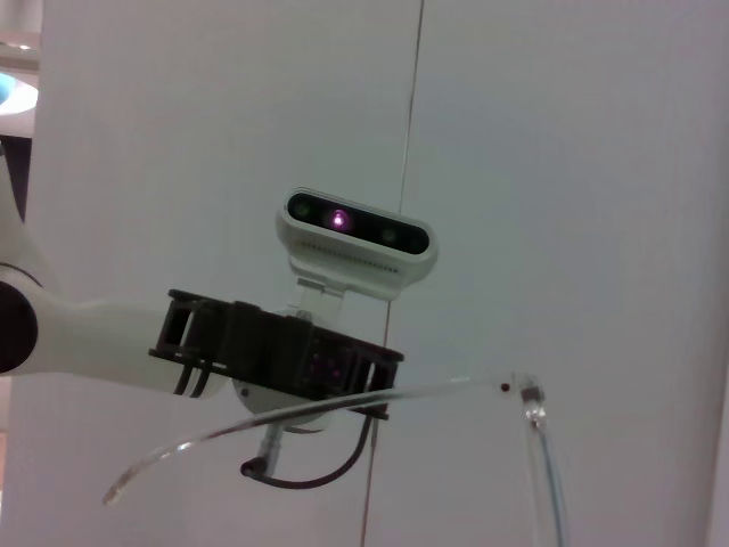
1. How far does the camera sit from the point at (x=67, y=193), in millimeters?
The depth is 747 millimeters.
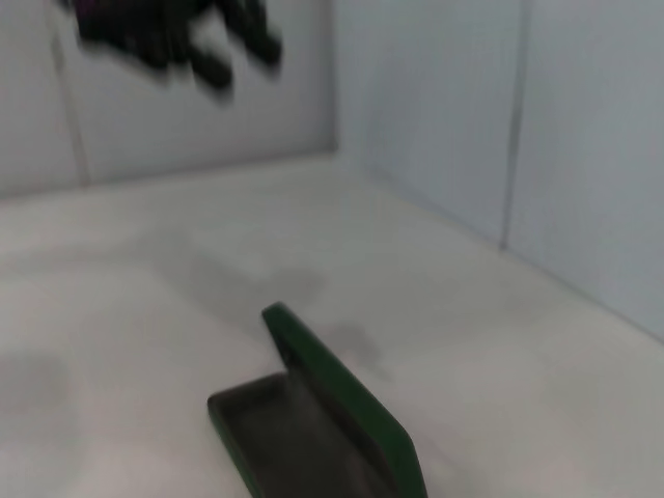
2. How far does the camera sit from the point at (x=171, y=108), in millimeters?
The depth is 900 millimeters.
